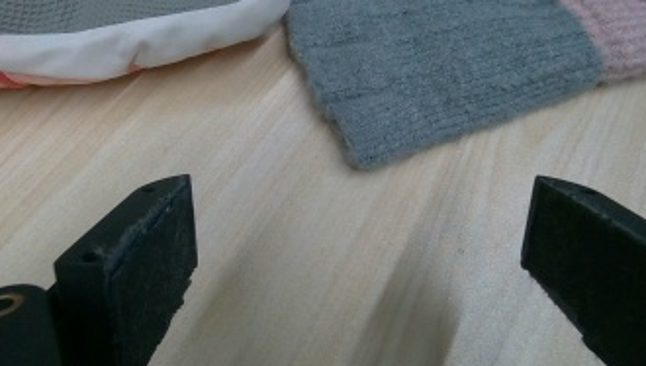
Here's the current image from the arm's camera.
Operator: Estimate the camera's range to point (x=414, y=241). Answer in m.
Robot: 0.129 m
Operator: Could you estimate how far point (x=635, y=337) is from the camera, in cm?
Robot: 6.9 cm
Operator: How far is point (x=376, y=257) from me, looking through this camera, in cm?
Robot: 12.6 cm
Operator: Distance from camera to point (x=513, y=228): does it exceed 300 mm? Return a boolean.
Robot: false
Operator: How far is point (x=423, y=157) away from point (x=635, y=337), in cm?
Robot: 8.1 cm
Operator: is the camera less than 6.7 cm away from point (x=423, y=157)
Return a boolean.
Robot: false
